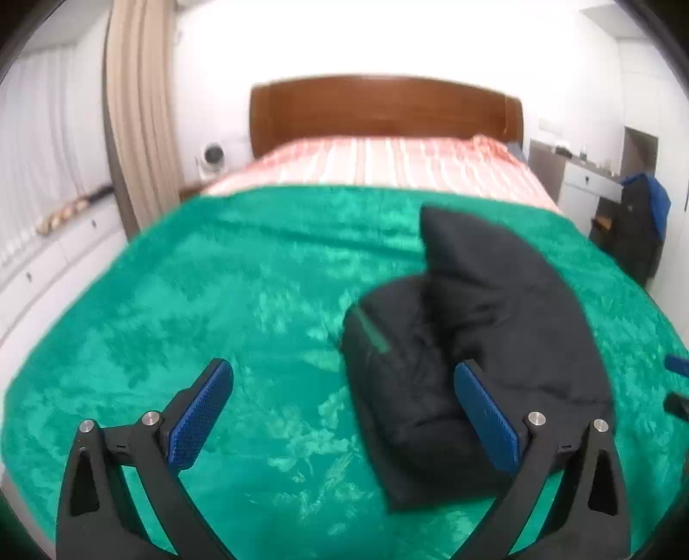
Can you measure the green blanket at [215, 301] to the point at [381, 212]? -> approx 49 cm
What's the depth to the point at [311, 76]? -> It's about 129 cm away.
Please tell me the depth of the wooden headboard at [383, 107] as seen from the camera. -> Roughly 132 cm from the viewpoint.
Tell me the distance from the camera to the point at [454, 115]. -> About 127 cm.
